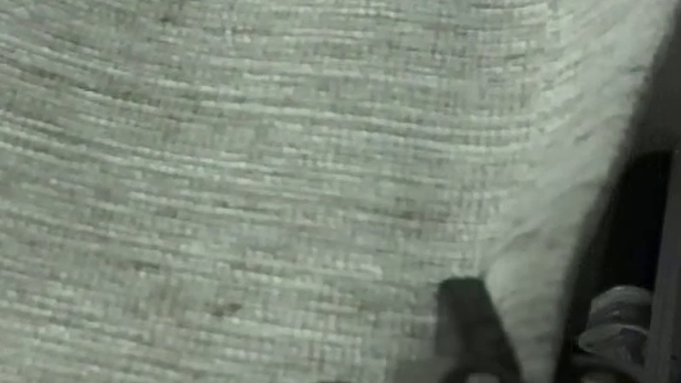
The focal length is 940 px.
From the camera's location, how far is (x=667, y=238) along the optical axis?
2403 millimetres

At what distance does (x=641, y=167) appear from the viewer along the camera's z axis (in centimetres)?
268.9

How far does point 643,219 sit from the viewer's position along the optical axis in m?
2.584

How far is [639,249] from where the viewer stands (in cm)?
254.1

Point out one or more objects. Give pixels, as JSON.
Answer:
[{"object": "curtain", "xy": [99, 78]}]
